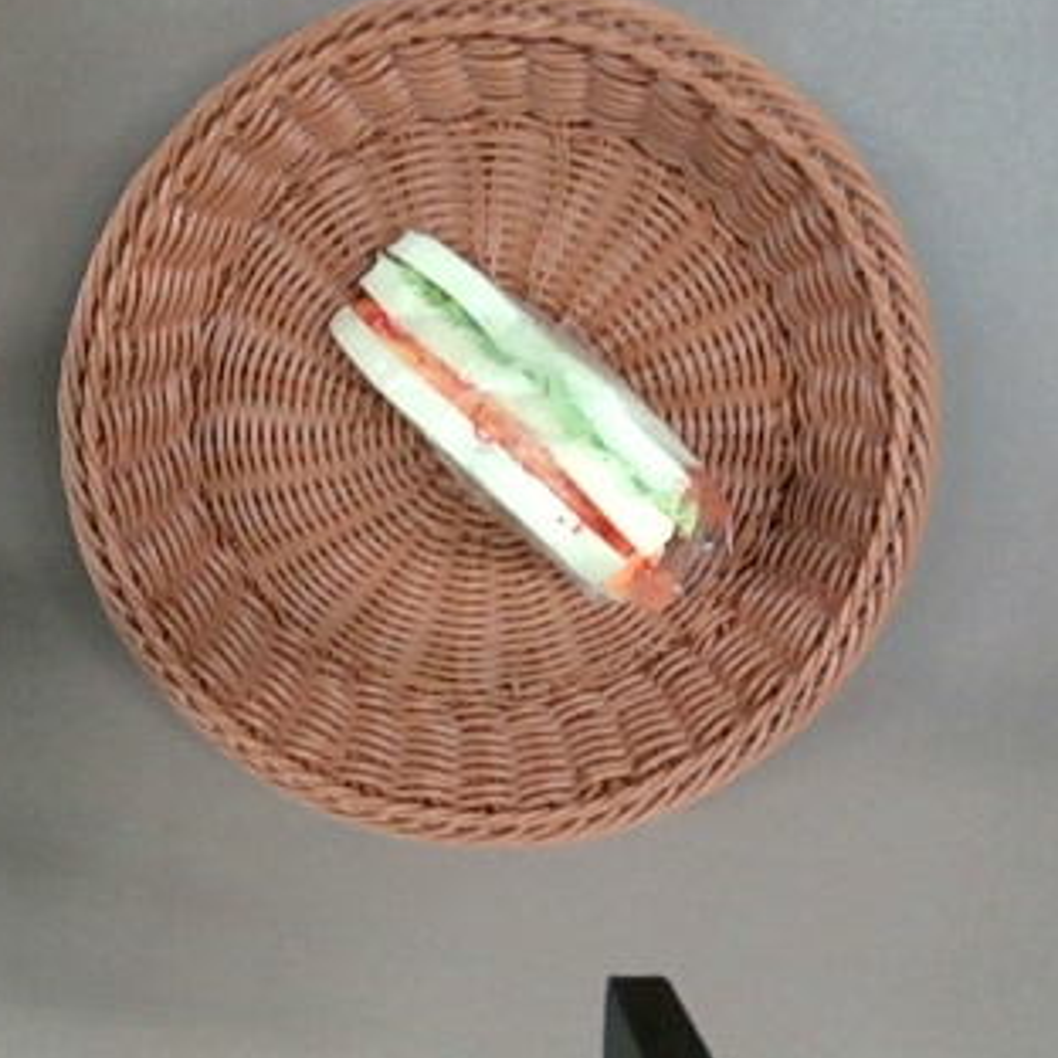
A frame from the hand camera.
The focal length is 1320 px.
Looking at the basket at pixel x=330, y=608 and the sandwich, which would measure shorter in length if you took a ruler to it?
the sandwich
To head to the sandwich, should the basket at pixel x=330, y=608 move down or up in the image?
up
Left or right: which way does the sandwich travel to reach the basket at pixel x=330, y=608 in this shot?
left
